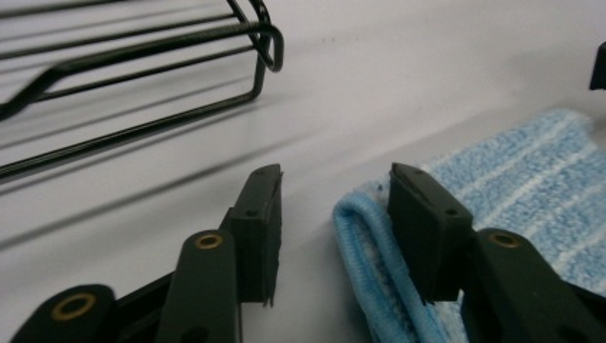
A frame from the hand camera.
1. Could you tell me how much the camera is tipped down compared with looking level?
Roughly 60°.
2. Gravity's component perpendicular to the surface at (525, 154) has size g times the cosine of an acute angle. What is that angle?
Roughly 5°.
